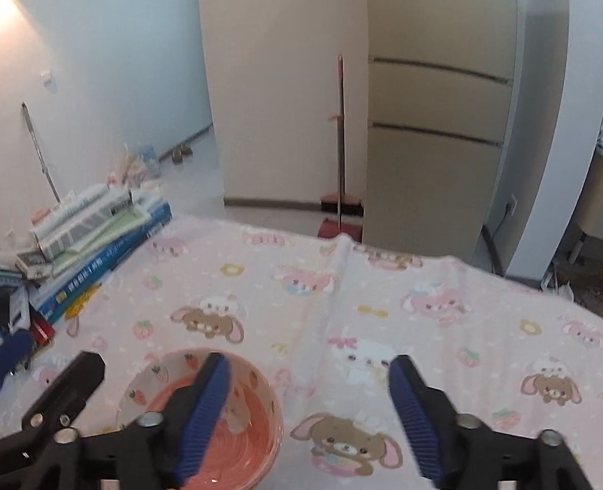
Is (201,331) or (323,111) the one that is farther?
(323,111)

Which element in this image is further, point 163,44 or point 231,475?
point 163,44

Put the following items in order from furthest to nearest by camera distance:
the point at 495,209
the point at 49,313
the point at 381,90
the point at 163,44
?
the point at 163,44
the point at 495,209
the point at 381,90
the point at 49,313

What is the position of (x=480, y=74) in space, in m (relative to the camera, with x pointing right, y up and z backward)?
(0.599, 0.601, -0.802)

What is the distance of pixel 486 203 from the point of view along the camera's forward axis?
3.499ft

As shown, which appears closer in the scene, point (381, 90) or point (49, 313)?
point (49, 313)

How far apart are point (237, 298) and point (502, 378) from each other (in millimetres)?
312

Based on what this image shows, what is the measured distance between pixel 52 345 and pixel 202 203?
1.917 metres

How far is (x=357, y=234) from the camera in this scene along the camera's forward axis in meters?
1.516

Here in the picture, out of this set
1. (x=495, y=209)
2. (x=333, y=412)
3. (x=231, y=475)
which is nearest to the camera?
(x=231, y=475)

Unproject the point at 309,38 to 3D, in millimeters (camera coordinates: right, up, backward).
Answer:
(33, 1033, -1283)

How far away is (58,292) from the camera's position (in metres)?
0.334

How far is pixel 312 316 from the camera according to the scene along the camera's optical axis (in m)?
0.332

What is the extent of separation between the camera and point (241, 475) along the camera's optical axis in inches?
6.76

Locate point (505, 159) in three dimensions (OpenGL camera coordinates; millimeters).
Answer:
(1111, 505, -1383)

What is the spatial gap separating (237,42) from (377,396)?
5.646 ft

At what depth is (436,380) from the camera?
256 millimetres

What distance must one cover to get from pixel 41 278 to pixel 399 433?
1.643ft

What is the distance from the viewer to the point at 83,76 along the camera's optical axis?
5.666 ft

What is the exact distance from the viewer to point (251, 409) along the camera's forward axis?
0.716 ft

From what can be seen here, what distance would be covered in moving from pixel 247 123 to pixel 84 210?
138.5 cm

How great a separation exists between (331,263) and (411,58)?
864 mm

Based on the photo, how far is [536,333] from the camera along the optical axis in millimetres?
285
